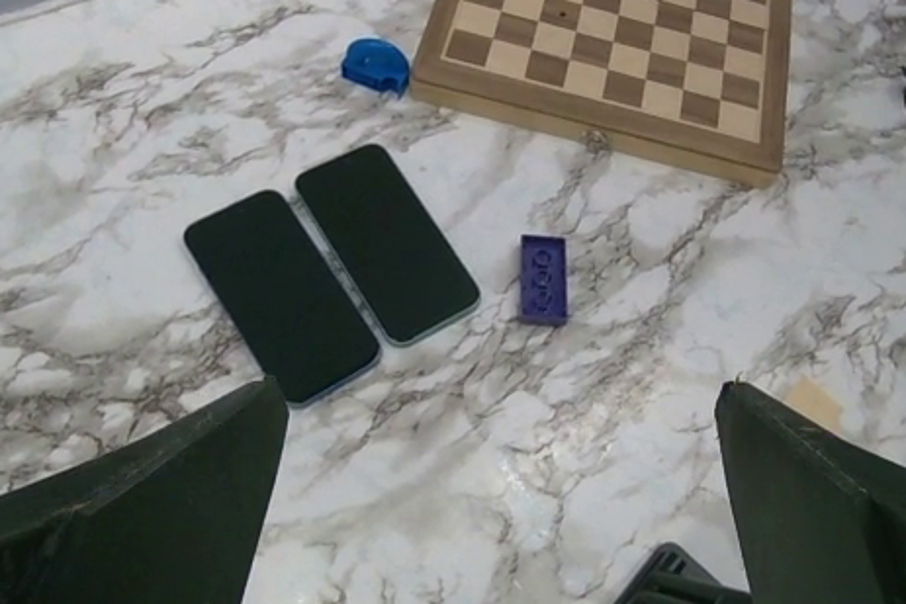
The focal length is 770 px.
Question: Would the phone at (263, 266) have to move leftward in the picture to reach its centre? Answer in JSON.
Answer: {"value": "no"}

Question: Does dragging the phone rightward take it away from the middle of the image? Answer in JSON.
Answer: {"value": "no"}

